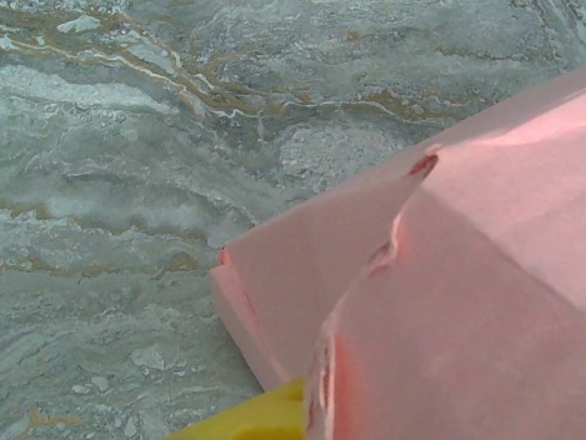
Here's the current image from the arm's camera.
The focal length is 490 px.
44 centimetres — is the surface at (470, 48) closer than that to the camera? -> yes
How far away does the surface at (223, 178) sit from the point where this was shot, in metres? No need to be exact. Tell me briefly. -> The camera is separated from the surface at (223, 178) by 0.20 metres.
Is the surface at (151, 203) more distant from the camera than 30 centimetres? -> no
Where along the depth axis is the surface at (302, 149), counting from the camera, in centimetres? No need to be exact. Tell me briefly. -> In camera coordinates, the surface at (302, 149) has a depth of 21 centimetres.
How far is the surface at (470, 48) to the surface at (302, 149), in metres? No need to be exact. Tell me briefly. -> The distance separating the surface at (470, 48) and the surface at (302, 149) is roughly 0.12 metres.
